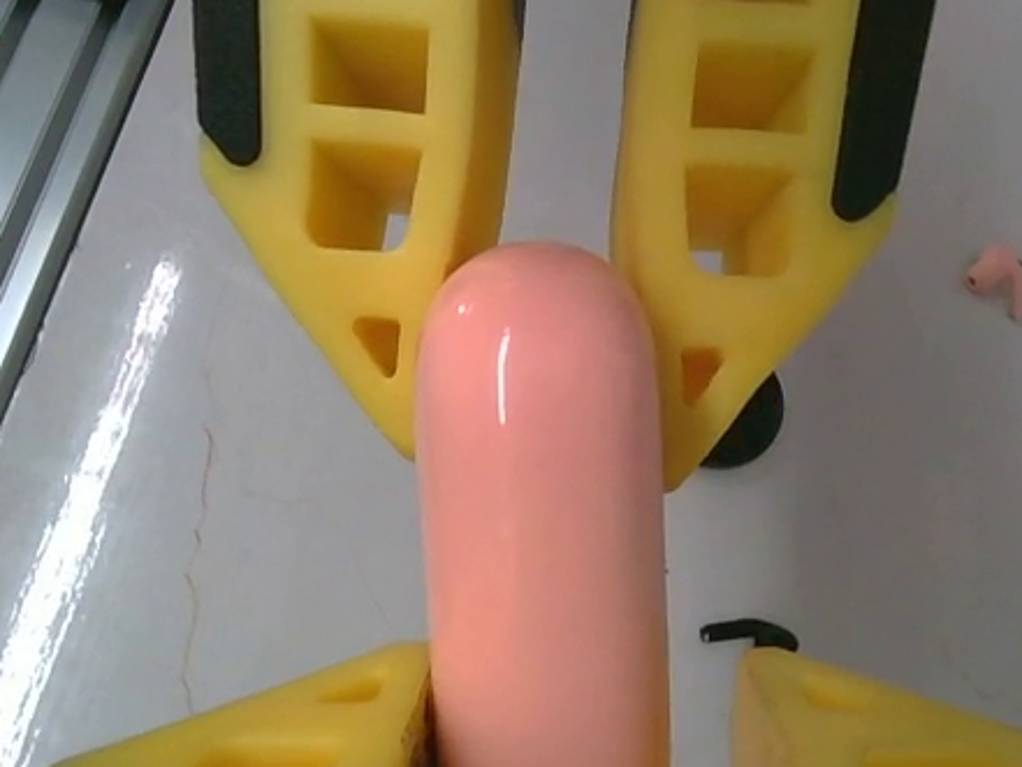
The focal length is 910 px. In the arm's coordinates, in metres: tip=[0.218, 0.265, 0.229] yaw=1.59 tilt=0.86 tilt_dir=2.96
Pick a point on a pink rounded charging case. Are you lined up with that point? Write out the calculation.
Pink rounded charging case: pixel (538, 411)
Going straight down, the gripper lands at: (597, 690)
Offset right in the image ≈ -0.012 m
Offset up in the image ≈ 0.020 m
Image right, in the arm's axes = (cos(yaw), sin(yaw)) = (cos(1.59), sin(1.59)) = (-0.019, 1.000)
Image up, in the arm's axes = (-sin(yaw), cos(yaw)) = (-1.000, -0.019)
Move = offset right · image right + offset up · image up = -0.012 · (-0.019, 1.000) + 0.020 · (-1.000, -0.019) = (-0.020, -0.012) m
Goal = tip + move = (0.218, 0.265) + (-0.020, -0.012) = (0.198, 0.253) m
Length of the move = √((-0.020)² + (-0.012)²) = 0.023 m
Lined up (within 0.02 m)? 0.023 ≥ 0.02, so no
